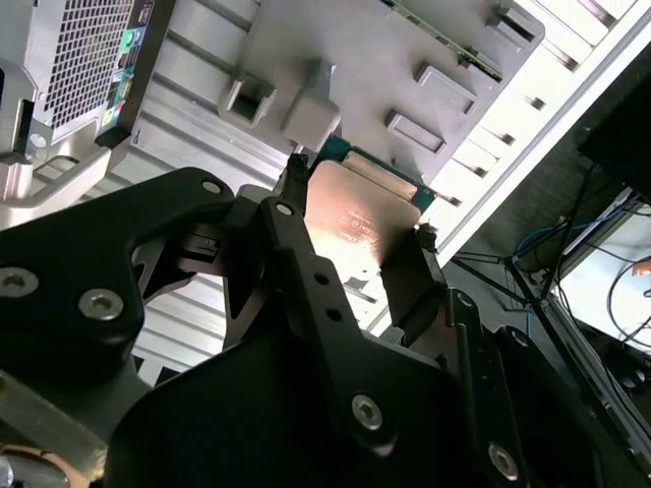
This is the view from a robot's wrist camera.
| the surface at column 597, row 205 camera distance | 1356 mm |
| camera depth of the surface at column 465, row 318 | 106 mm |
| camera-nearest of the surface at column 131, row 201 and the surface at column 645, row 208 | the surface at column 131, row 201 |
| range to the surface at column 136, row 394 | 63 mm |
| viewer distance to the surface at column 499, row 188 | 419 mm |
